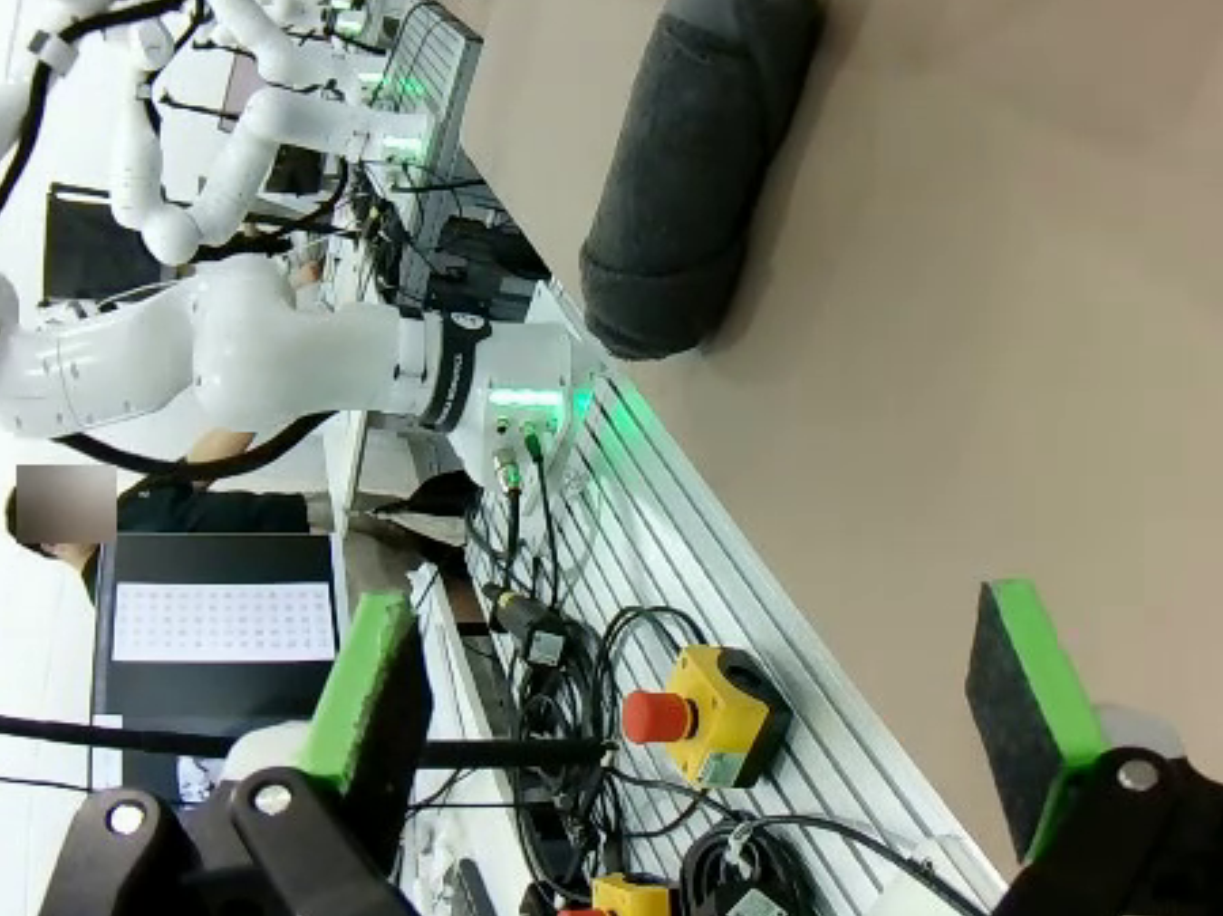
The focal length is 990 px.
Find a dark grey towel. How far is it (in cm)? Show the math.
Pixel: (697, 150)
Endpoints: (621, 135), (765, 183)
Apparent span = √((765 - 621)² + (183 - 135)²) = 152 px
Actual span ≈ 7.7 cm
Depth = focal length · actual span / apparent span = 990 · 7.7 / 152 = 50.2 cm
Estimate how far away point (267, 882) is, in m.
0.089
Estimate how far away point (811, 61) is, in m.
0.486
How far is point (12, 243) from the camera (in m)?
3.564
